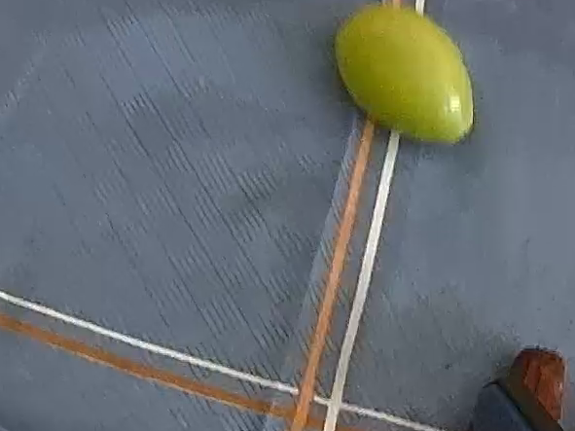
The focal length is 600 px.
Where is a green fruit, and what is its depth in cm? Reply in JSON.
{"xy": [407, 76], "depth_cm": 18.3}
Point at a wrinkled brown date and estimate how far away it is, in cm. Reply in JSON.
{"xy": [542, 370], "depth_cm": 15.9}
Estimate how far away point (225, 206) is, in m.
0.195
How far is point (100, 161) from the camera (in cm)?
20.1
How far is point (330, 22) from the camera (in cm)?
22.0
